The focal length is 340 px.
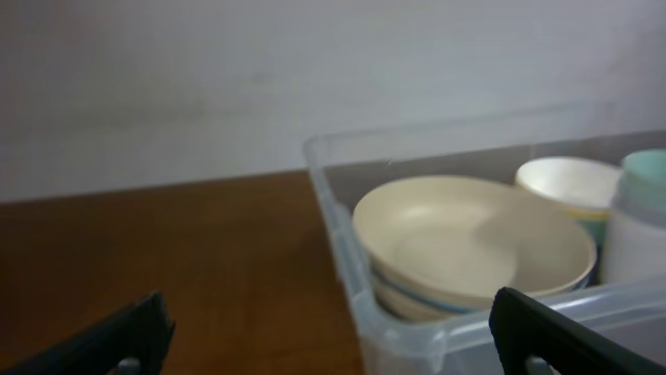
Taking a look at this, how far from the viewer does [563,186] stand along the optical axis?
1.357ft

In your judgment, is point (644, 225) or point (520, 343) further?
point (644, 225)

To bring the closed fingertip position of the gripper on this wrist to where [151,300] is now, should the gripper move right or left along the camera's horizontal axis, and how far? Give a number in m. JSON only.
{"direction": "left", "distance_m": 0.047}

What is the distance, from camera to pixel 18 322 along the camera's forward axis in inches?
13.58

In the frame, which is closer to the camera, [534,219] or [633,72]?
[534,219]

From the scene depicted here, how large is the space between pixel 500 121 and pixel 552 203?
1.152ft

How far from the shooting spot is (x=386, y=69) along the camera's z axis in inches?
22.69

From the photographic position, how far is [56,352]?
6.2cm

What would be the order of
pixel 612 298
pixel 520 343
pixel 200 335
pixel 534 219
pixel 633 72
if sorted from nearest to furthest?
pixel 520 343 → pixel 612 298 → pixel 200 335 → pixel 534 219 → pixel 633 72

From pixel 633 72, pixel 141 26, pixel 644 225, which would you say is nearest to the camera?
pixel 644 225

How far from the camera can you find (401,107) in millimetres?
609

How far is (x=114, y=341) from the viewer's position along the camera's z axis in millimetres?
72

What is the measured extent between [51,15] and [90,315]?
447 millimetres

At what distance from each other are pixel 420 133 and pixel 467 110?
9.5 cm

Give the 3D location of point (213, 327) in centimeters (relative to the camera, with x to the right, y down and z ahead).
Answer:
(-11.5, 13.3, 32.0)

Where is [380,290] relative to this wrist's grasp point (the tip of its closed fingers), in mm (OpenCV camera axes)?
(39, 51, 185)

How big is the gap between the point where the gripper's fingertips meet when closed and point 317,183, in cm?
18.7

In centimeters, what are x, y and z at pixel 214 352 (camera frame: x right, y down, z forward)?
(-10.5, 14.5, 29.6)

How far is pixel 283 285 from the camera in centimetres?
36.5

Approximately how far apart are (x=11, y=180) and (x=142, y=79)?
0.310m

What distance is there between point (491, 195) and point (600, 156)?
0.398 metres

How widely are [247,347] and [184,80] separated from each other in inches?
17.23

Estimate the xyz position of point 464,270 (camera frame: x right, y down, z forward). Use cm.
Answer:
(12.5, 7.9, 32.3)

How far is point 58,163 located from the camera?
1.925 ft

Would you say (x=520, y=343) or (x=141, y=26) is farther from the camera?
(x=141, y=26)

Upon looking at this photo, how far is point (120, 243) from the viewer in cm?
46.2

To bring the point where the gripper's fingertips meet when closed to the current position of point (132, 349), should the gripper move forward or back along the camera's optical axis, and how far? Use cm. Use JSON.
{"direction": "back", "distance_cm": 1.7}
